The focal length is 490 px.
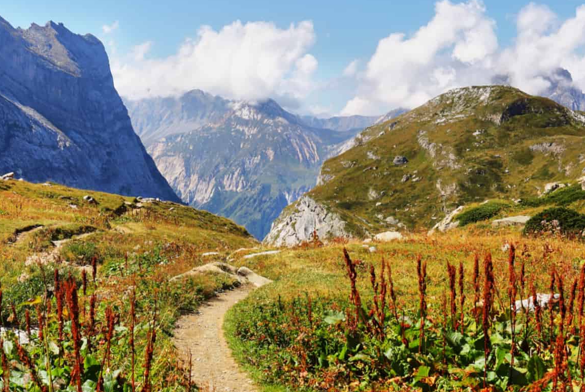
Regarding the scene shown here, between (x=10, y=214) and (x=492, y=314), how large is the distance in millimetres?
41331

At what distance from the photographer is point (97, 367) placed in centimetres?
760

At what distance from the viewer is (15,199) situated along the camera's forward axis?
2036 inches

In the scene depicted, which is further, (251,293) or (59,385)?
(251,293)

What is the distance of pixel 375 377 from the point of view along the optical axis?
10739 millimetres

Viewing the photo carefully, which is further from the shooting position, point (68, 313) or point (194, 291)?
point (194, 291)

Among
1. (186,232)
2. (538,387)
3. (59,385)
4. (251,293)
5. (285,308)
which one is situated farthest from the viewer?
(186,232)

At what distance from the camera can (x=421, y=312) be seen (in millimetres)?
9827

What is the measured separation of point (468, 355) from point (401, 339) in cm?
148

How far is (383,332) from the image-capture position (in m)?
11.1

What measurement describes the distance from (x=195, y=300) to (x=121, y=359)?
10.6m

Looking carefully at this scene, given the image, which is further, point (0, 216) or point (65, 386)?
point (0, 216)

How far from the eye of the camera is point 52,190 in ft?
246

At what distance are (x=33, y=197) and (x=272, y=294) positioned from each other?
5140cm

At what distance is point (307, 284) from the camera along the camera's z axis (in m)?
20.8

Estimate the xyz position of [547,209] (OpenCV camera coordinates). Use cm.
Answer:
(1661, 97, 3504)

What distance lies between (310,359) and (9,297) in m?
11.1

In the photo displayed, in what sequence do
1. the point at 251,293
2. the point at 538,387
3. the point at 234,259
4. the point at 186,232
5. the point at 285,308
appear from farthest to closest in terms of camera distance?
1. the point at 186,232
2. the point at 234,259
3. the point at 251,293
4. the point at 285,308
5. the point at 538,387

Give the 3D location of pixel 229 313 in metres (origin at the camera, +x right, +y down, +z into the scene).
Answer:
(-2.53, 4.61, 18.81)

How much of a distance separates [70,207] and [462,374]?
185 feet

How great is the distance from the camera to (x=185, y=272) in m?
24.9

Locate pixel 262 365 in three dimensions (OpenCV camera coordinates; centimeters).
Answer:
(-84, 454, 1299)

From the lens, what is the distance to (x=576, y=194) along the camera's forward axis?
55308 millimetres
